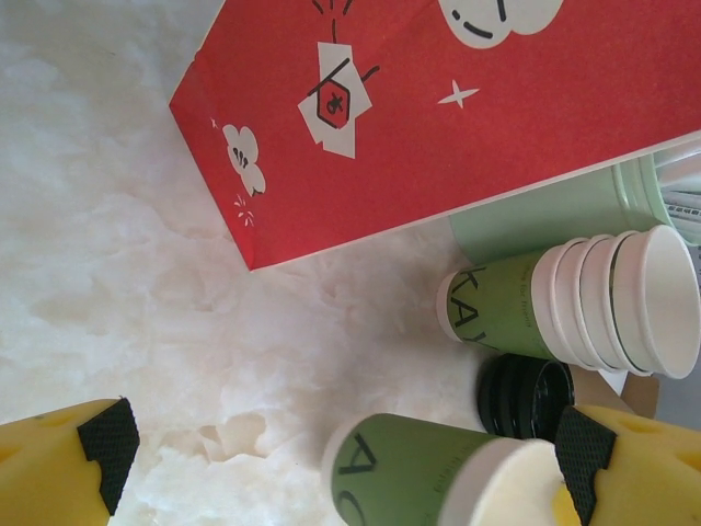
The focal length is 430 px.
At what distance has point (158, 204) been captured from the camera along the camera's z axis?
0.239m

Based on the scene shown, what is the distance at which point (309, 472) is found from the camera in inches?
10.84

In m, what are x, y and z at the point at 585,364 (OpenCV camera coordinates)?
(0.154, 0.062, 0.272)

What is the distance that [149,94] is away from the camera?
0.794 feet

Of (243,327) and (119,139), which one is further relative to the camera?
(243,327)

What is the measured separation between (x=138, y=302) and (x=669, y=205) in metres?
0.358

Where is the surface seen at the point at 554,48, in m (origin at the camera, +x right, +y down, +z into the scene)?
(0.048, -0.049, 0.096)

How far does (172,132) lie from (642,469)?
0.256 meters

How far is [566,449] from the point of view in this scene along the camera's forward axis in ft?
0.301

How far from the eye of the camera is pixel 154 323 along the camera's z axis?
9.13 inches

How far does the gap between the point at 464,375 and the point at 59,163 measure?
1.067ft

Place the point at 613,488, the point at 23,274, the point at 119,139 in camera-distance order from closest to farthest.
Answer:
1. the point at 613,488
2. the point at 23,274
3. the point at 119,139

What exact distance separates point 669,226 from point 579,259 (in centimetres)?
6.2

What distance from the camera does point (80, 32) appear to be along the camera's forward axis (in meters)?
0.225

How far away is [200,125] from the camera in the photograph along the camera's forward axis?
0.227 metres

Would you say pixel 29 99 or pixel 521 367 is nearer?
pixel 29 99

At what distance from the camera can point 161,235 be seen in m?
0.238
